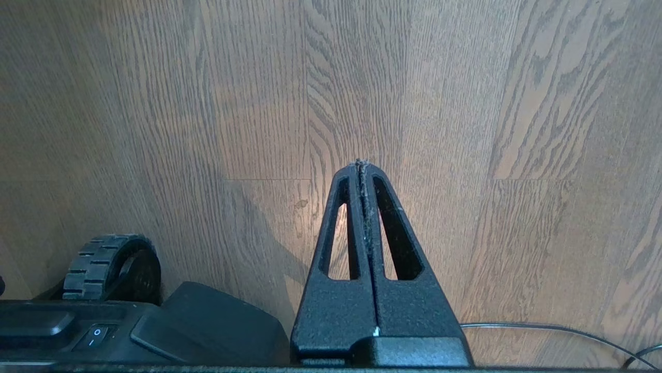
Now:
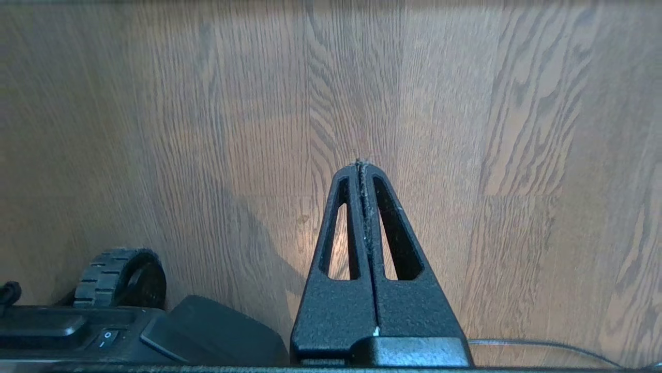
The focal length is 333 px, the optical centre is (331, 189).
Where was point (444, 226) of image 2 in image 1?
[449, 211]
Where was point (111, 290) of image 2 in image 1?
[102, 281]
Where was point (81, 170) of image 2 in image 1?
[63, 152]
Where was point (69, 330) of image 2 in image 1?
[56, 329]
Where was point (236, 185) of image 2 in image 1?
[230, 169]
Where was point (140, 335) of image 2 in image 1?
[131, 334]
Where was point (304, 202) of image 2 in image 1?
[302, 187]
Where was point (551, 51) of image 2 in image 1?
[577, 20]
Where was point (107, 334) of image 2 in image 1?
[97, 332]
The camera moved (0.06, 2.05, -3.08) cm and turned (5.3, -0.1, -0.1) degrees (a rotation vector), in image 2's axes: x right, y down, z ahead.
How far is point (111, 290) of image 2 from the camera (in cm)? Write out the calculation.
Match in image 1: (102, 281)
Lens distortion: small
Without the rotation = (102, 281) rotated by (-5.3, 0.1, 0.1) degrees = (96, 315)
Shift in y = 315 − 290 = 25 px
Pixels from centre = 315 − 189 = 126 px
Depth = (focal length × move down − pixels from centre × move ahead) ÷ shift = (333 × 2.05 − 126 × (-3.08)) ÷ 25 = (682.65 − (-388.08)) ÷ 25 = 1070.73 ÷ 25 = 42.8 cm
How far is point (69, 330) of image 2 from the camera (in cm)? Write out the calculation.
Match in image 1: (56, 329)
Lens distortion: small
Without the rotation = (56, 329) rotated by (-5.3, 0.1, 0.1) degrees = (44, 366)
Shift in y = 366 − 330 = 36 px
Pixels from centre = 366 − 189 = 177 px
Depth = (focal length × move down − pixels from centre × move ahead) ÷ shift = (333 × 2.05 − 177 × (-3.08)) ÷ 36 = (682.65 − (-545.16)) ÷ 36 = 1227.81 ÷ 36 = 34.1 cm
